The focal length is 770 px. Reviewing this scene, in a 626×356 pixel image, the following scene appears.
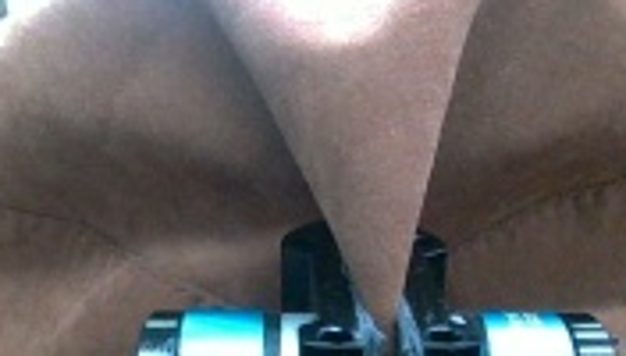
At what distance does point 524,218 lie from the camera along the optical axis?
0.142m

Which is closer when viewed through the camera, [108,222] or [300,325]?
[300,325]

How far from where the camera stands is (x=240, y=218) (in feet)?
0.426

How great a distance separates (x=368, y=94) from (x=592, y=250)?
0.235 ft

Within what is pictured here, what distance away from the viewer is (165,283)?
0.435 ft

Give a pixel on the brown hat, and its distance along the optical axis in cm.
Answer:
[62, 233], 13.5 cm

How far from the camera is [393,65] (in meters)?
0.094

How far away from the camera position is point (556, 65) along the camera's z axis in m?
0.116

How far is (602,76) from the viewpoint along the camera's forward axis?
0.119 meters

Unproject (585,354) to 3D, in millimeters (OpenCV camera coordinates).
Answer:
(30, 19, 85)

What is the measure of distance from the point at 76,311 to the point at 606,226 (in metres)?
0.097

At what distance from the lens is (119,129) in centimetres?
11.6

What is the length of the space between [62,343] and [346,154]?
2.70 inches

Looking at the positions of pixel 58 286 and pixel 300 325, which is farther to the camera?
pixel 58 286

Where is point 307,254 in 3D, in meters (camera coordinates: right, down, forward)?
(-0.001, 0.011, 0.107)

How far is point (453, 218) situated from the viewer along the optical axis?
13.5 cm

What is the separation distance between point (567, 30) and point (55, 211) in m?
0.087
